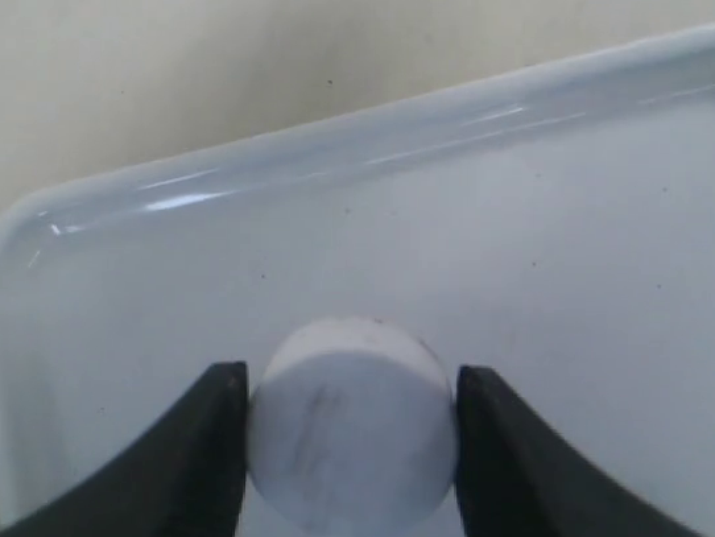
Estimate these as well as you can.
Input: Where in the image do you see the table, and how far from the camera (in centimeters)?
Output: (131,73), 20.8 cm
